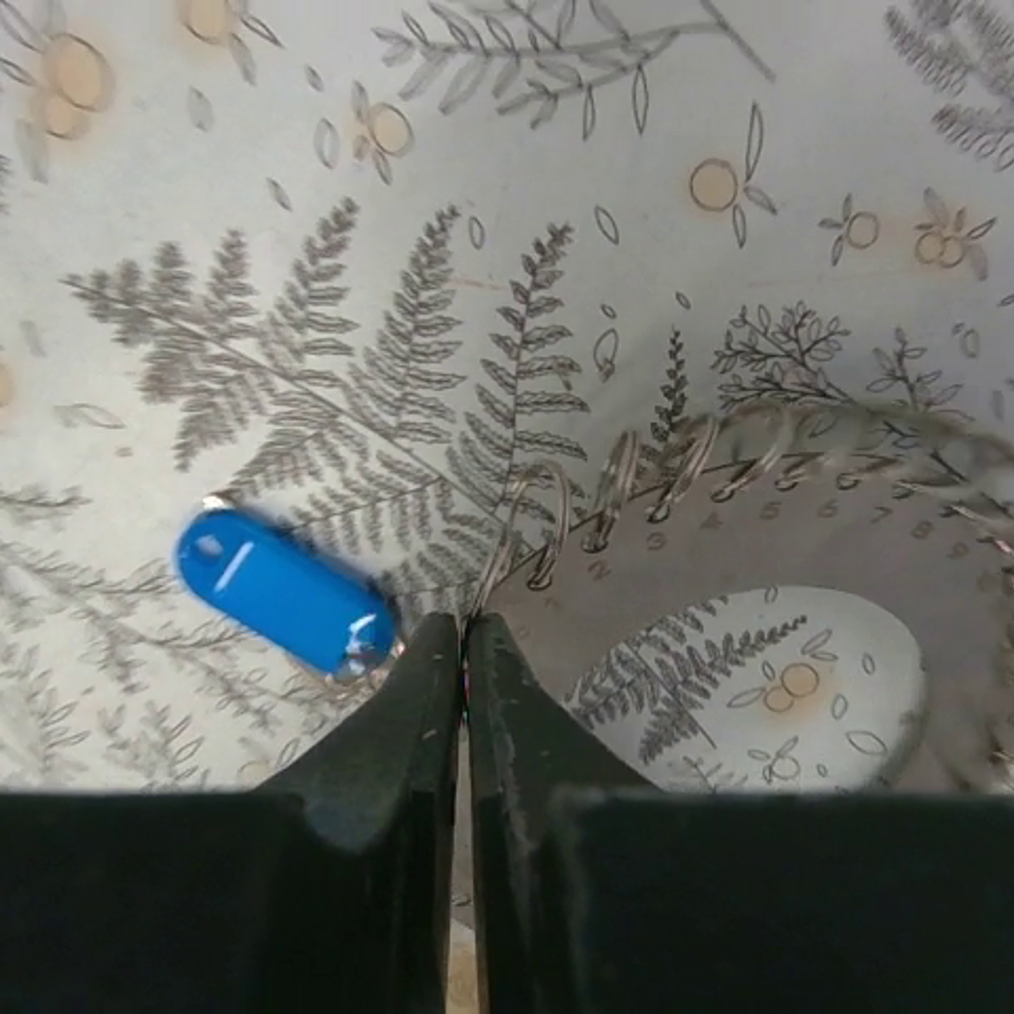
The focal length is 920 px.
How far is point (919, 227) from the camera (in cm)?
15.8
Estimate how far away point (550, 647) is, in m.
0.192
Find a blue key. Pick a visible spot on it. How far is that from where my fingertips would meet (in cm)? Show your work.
Where the fingertips would meet: at (464, 630), depth ≈ 14.9 cm
Blue key: at (284, 590), depth ≈ 18.4 cm
Ahead = object depth - fingertip depth = 18.4 - 14.9 = 3.5 cm
Right of the fingertips ≈ -3.6 cm
Down from the fingertips ≈ -0.4 cm
Distance = √(ahead² + right² + down²) = √(3.5² + (-3.6)² + (-0.4)²) = 5.0 cm
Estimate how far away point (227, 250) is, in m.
0.162
